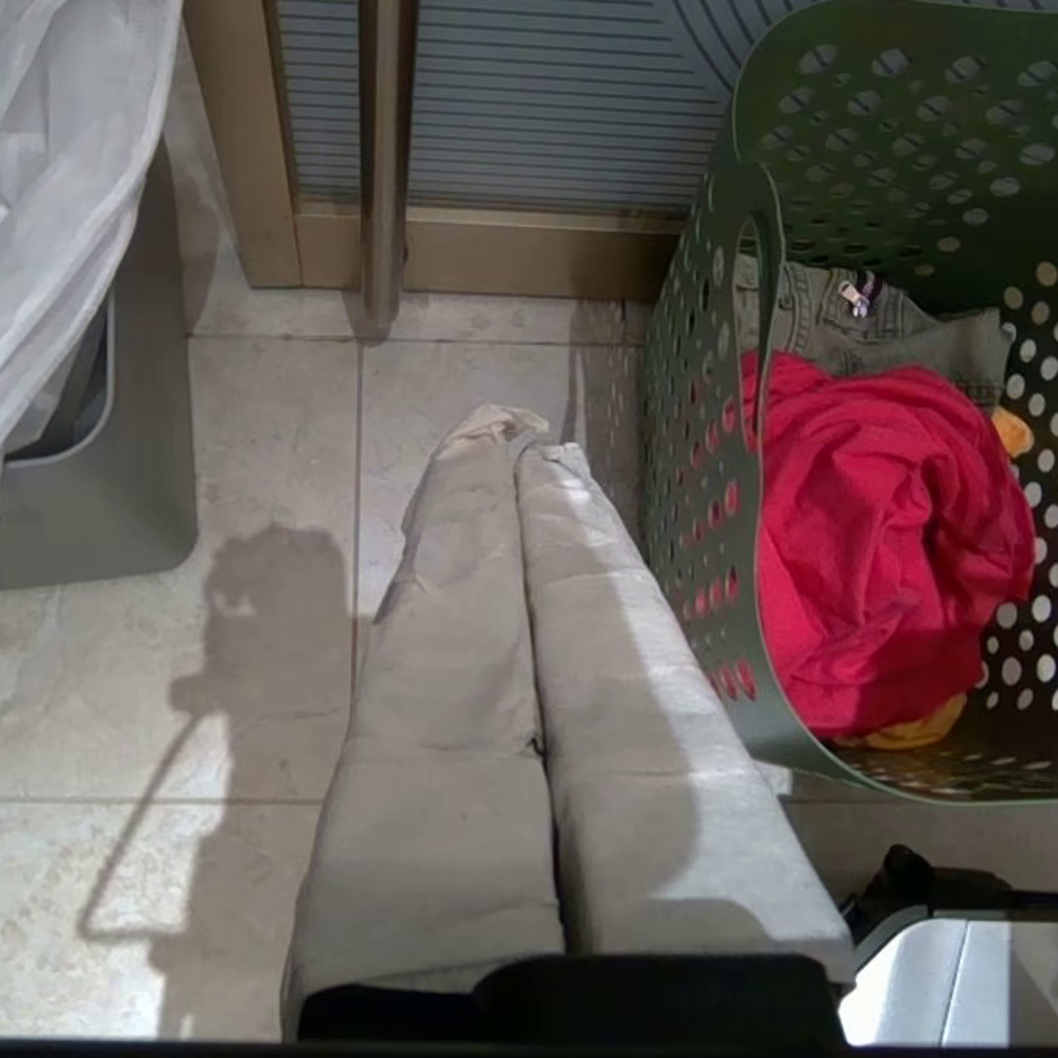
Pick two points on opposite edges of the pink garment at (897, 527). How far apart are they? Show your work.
Actual size: about 21.2 cm
Edge pixels: (887, 726), (906, 366)
Apparent size = sqrt((906 - 887)^2 + (726 - 366)^2) = 361 px
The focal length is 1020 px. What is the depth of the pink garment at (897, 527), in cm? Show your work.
Depth = focal length * actual size / apparent size = 1020 * 21.2 / 361 = 59.9 cm
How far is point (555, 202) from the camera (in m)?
0.679
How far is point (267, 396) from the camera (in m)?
0.793
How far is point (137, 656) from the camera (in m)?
0.724
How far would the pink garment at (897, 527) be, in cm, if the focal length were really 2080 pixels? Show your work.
Depth = focal length * actual size / apparent size = 2080 * 21.2 / 361 = 122.1 cm
